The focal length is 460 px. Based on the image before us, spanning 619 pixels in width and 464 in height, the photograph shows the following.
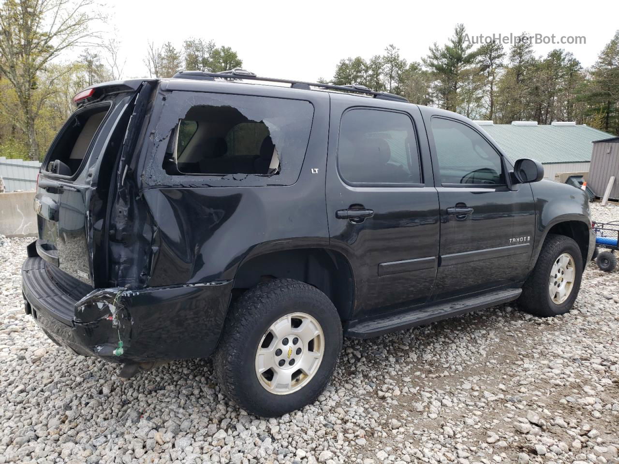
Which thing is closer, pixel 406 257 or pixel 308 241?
pixel 308 241

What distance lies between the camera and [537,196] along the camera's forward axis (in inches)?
164

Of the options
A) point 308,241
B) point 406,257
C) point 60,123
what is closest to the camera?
point 308,241

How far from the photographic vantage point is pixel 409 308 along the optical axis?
11.4ft

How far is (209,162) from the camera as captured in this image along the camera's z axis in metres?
2.94

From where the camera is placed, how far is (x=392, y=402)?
10.1 ft

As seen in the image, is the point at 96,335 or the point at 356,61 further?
the point at 356,61

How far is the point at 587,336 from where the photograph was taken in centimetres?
421

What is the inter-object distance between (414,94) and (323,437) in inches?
1804

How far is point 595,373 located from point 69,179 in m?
3.94

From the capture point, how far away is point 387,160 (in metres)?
3.25

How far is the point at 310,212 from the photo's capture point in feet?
9.00

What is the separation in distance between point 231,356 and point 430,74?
163 feet

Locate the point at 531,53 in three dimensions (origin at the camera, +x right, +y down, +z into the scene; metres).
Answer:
(21.33, -17.19, 44.03)

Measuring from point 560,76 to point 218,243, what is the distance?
47251mm

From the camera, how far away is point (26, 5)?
16.0m

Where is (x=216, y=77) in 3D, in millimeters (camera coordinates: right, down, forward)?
(-587, -980, 2902)

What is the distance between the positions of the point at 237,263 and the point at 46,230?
4.62ft

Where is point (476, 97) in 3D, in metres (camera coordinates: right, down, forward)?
(16.16, -13.03, 44.28)

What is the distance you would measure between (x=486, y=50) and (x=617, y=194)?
3227 cm

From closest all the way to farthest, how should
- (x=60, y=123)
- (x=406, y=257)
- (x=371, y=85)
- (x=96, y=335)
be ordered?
(x=96, y=335) < (x=406, y=257) < (x=60, y=123) < (x=371, y=85)

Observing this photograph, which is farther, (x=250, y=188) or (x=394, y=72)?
(x=394, y=72)

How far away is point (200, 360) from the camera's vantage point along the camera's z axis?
3619 mm
